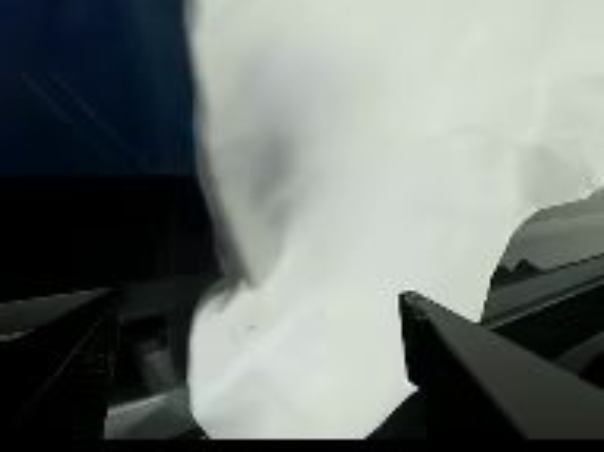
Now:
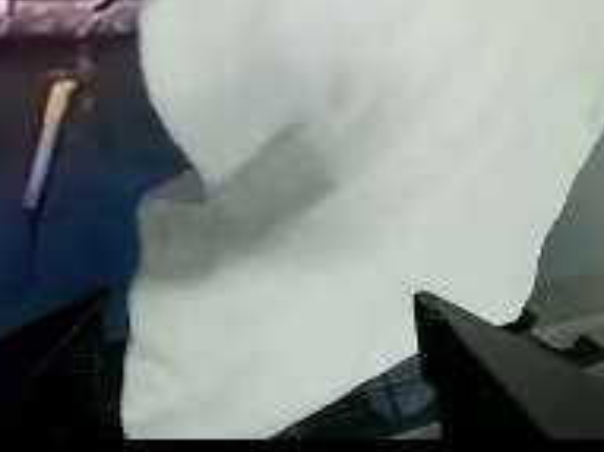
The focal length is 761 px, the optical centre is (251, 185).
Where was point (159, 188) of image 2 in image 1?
moved
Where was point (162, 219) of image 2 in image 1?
moved
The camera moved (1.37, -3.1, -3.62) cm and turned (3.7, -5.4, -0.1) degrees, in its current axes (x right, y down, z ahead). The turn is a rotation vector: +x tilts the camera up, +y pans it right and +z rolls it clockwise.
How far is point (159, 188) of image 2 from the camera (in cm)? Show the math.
Same point in image 1: it moved, so can't triangulate
Depth by eye: about 19.7 cm
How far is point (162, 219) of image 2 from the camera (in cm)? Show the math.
Same point in image 1: it moved, so can't triangulate
Depth by eye: about 20.4 cm
